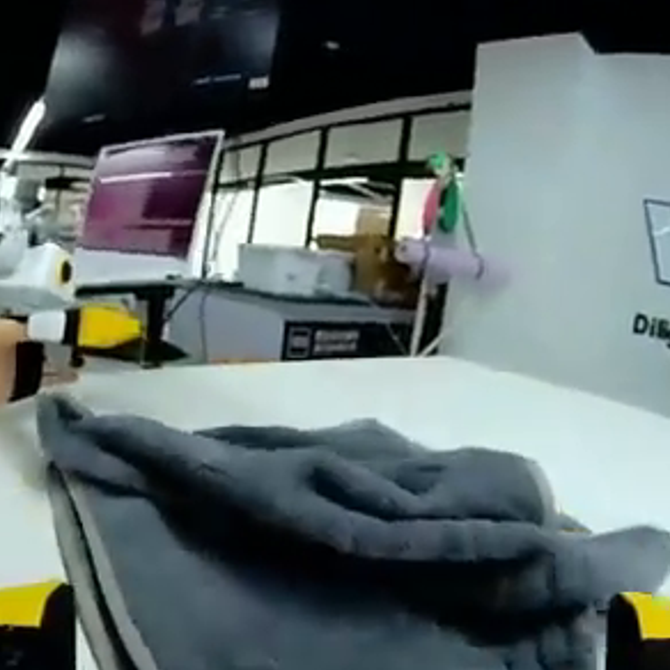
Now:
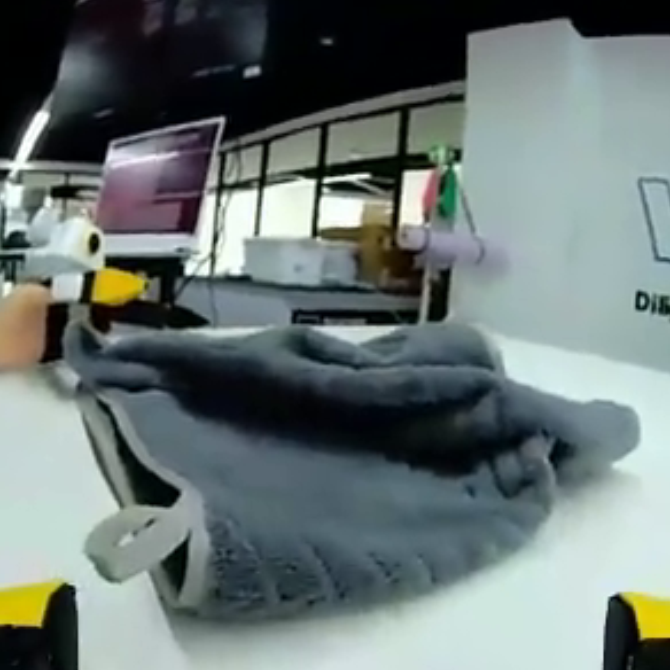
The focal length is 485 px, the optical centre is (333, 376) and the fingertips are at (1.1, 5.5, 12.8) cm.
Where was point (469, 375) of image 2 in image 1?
[517, 534]
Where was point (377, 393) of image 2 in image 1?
[408, 550]
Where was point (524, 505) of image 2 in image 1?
out of view
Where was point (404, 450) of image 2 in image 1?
[433, 605]
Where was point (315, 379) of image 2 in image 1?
[337, 532]
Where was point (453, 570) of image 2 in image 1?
out of view
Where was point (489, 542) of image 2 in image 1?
out of view
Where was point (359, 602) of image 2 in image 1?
out of view
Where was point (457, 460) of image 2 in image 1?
[495, 625]
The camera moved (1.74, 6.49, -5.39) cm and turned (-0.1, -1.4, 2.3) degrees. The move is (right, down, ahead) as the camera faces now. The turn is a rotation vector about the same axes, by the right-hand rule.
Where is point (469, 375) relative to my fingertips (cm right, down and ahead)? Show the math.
Same point in image 1: (517, 534)
Lens distortion: too large to triangulate
Depth ≈ 24.0 cm
Right of the camera ≈ 6.9 cm
Down from the camera ≈ -0.1 cm
Offset = (right, down, depth) − fingertips = (6.9, -0.1, 24.0) − (1.1, 5.5, 12.8) = (5.8, -5.6, 11.2) cm
Would the fingertips close on that exact spot? no
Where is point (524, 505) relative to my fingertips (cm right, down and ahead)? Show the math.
Same point in image 1: out of view, so can't triangulate
Depth ≈ 20.0 cm
Right of the camera ≈ 8.6 cm
Down from the camera ≈ 5.8 cm
Offset = (right, down, depth) − fingertips = (8.6, 5.8, 20.0) − (1.1, 5.5, 12.8) = (7.5, 0.3, 7.2) cm
Would the fingertips close on that exact spot? no
